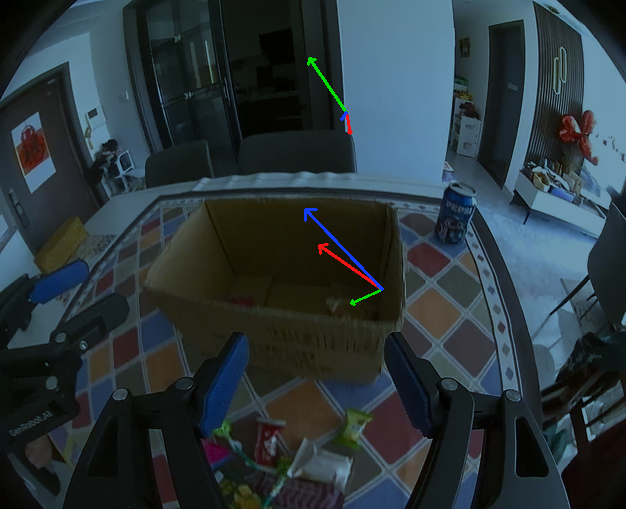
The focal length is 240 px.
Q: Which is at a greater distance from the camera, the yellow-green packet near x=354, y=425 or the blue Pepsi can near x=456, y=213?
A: the blue Pepsi can
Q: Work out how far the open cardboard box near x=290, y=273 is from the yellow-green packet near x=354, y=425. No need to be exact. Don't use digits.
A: twenty-two centimetres
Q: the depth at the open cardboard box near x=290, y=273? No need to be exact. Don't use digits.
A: thirty-five centimetres
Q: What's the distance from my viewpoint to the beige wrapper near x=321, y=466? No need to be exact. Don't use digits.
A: seventeen centimetres
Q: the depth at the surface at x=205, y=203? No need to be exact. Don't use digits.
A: twenty-eight centimetres
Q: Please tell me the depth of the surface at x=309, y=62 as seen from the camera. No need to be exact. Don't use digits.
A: one hundred six centimetres
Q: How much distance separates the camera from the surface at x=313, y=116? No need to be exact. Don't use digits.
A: one hundred thirty-six centimetres
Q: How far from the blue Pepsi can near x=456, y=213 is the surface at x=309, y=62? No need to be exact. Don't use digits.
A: one hundred thirty-nine centimetres
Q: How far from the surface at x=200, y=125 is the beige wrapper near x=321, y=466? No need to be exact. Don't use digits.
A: one hundred ninety-seven centimetres
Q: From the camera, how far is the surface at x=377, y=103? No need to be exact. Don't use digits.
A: one hundred four centimetres
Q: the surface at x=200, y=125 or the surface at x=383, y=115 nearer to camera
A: the surface at x=383, y=115
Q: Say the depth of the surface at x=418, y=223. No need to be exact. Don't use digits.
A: forty-six centimetres
